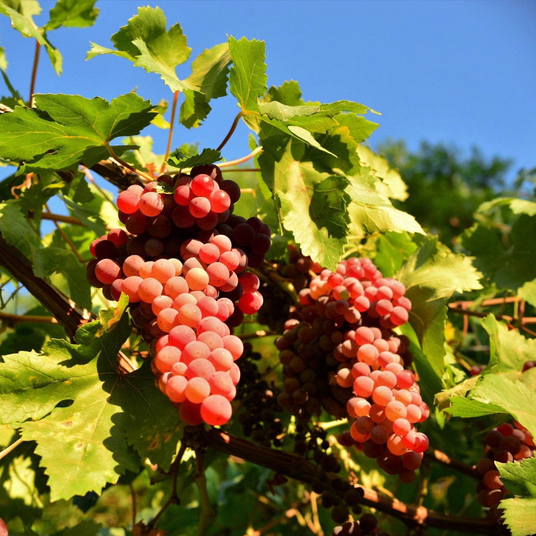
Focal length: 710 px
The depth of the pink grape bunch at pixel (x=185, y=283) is 39.5 cm.
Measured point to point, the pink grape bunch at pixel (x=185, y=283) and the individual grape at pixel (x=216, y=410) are 7.9 cm apart.
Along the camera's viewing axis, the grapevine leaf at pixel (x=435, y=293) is 51.5 cm out.
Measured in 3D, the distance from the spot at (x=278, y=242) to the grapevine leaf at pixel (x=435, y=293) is 12.9 cm.
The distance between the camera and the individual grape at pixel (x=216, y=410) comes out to 35.0 cm.
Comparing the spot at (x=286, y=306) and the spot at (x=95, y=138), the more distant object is the spot at (x=286, y=306).
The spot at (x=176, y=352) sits 36.8 cm from the camera.
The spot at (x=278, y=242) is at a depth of 56.1 cm.
